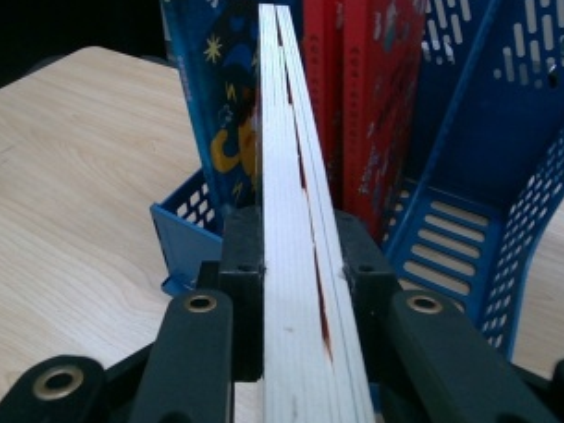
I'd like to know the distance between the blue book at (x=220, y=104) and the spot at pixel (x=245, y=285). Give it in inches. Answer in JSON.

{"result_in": 8.6}

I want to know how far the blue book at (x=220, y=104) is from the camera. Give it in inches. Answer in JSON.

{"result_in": 10.8}

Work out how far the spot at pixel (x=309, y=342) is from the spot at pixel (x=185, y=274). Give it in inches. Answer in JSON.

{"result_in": 11.1}

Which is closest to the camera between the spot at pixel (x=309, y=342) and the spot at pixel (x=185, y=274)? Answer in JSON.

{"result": "spot at pixel (x=309, y=342)"}

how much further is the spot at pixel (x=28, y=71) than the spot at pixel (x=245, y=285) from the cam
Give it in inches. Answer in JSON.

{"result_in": 60.6}

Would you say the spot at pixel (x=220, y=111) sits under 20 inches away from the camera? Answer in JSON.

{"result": true}

